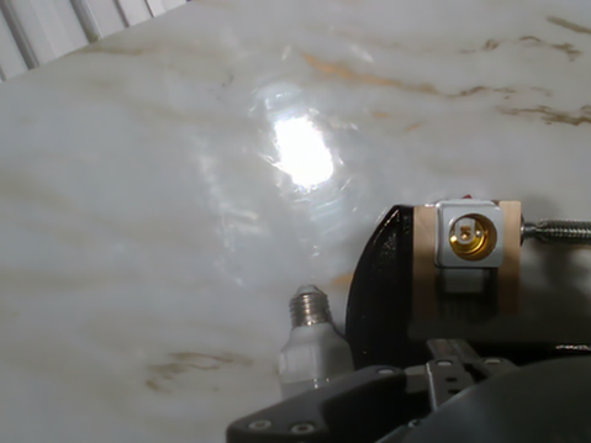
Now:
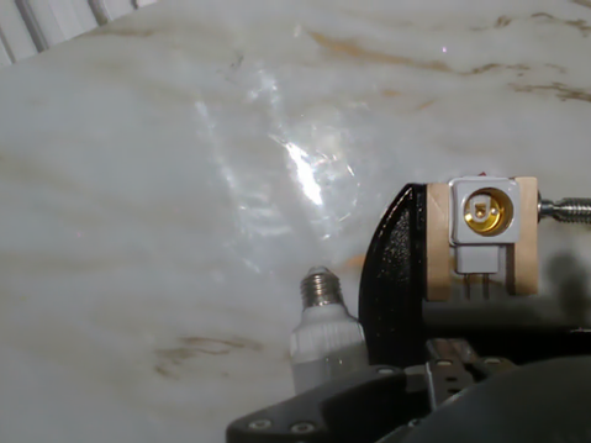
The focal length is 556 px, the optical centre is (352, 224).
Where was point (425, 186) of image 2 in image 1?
[411, 209]
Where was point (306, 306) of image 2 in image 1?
[295, 325]
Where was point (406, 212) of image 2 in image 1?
[393, 234]
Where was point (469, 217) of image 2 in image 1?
[454, 239]
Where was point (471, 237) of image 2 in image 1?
[456, 261]
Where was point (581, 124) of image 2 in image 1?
[565, 146]
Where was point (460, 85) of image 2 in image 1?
[448, 107]
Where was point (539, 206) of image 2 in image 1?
[522, 229]
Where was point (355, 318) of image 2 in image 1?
[343, 337]
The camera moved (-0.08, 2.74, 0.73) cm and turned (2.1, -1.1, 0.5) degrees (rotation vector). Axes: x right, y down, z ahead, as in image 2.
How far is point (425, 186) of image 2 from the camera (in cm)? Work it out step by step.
Match in image 1: (411, 209)
Lens distortion: small
Without the rotation = (411, 209) rotated by (-2.1, 1.1, -0.5) degrees = (422, 229)
Parallax in y = 229 − 186 = 43 px
Pixels from centre = 229 − 224 = 5 px
Depth = (focal length × move down − pixels from centre × move ahead) ÷ parallax = (556 × 2.74 − 5 × 0.73) ÷ 43 = (1523.44 − 3.65) ÷ 43 = 1519.79 ÷ 43 = 35.3 cm
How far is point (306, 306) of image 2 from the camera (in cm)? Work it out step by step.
Match in image 1: (295, 325)
Lens distortion: small
Without the rotation = (295, 325) rotated by (-2.1, 1.1, -0.5) degrees = (306, 346)
Parallax in y = 346 − 306 = 40 px
Pixels from centre = 346 − 224 = 122 px
Depth = (focal length × move down − pixels from centre × move ahead) ÷ parallax = (556 × 2.74 − 122 × 0.73) ÷ 40 = (1523.44 − 89.06) ÷ 40 = 1434.38 ÷ 40 = 35.9 cm
